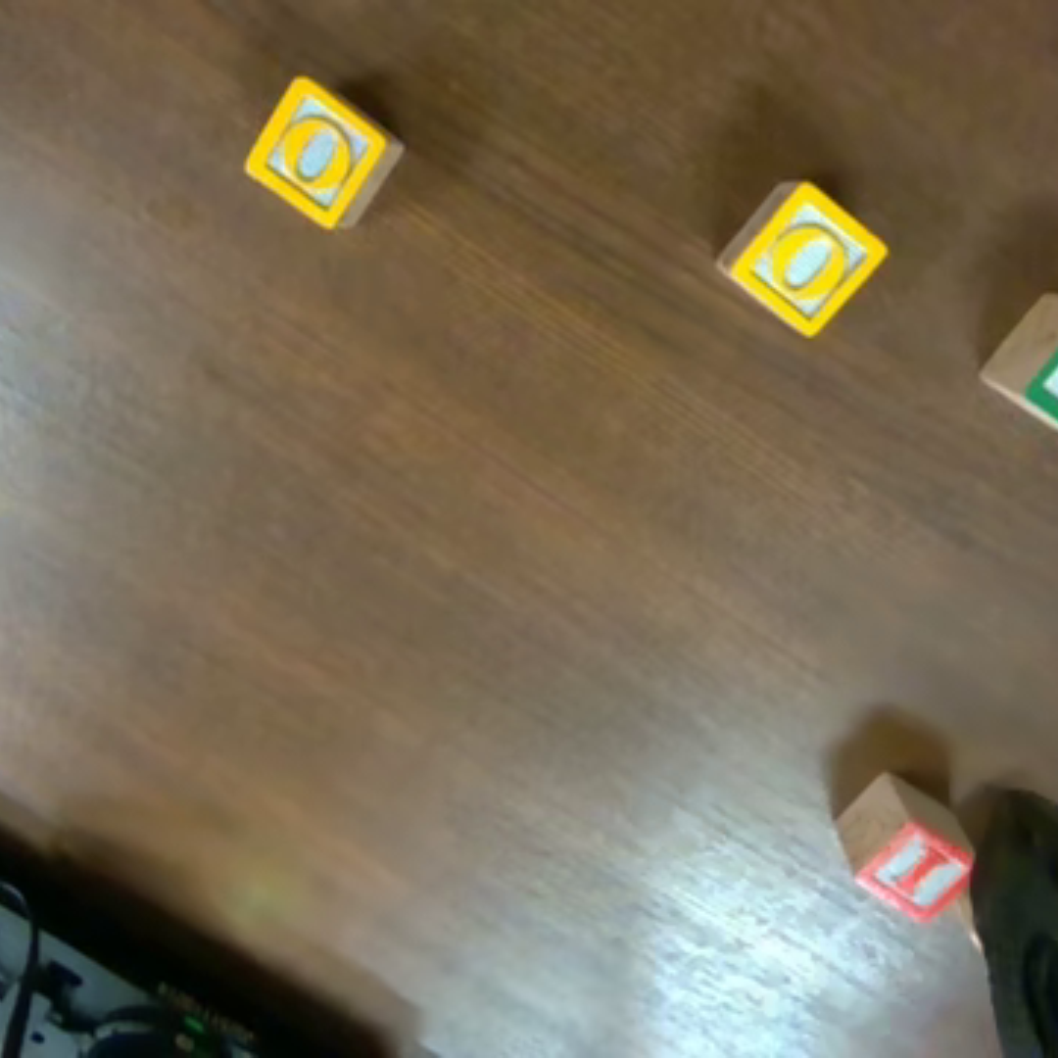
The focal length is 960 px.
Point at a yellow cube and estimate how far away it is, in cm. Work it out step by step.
Pixel: (321, 157)
Edge pixels: (290, 200), (354, 109)
Apparent size = √((354 − 290)² + (200 − 109)²) = 111 px
Physical size ≈ 3.0 cm
Depth = focal length × physical size ÷ apparent size = 960 × 3.0 ÷ 111 = 25.9 cm
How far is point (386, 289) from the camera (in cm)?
30.4
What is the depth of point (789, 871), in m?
0.353
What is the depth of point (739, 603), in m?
0.322
